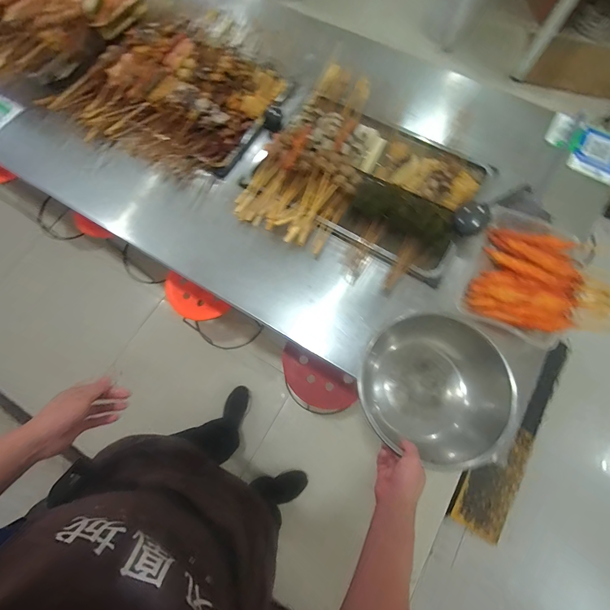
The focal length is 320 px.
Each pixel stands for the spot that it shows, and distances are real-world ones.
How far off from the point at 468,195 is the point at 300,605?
1.516 metres

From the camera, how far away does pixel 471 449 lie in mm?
644

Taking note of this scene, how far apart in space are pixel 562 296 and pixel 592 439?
60.33 inches

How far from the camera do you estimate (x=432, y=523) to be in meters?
1.369

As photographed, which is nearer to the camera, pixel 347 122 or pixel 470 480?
pixel 347 122

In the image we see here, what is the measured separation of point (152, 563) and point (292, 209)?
766 millimetres

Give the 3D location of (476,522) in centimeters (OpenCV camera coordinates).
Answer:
(73.2, 93.0, 135.1)

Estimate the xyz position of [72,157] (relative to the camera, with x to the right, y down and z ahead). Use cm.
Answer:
(-100.7, -63.8, 136.7)

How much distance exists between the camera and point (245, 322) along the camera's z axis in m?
1.641

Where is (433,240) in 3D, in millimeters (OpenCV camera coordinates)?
(328, -164, 808)

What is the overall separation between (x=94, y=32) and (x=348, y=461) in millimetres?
1893

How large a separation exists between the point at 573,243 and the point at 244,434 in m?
1.430

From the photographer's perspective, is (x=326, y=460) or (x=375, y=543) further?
(x=326, y=460)

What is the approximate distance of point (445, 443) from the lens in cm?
68.3

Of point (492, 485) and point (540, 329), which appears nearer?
point (540, 329)

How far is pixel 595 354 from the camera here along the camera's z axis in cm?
180.7

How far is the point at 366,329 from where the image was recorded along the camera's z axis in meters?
0.845

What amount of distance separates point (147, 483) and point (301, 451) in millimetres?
1118

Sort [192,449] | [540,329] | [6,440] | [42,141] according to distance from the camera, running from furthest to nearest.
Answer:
[42,141], [192,449], [540,329], [6,440]

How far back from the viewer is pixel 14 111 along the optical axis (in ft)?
3.547

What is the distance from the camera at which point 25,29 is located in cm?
99.8

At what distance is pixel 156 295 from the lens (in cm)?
182.8

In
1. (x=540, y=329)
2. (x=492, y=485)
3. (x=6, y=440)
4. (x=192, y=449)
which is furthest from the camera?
(x=492, y=485)
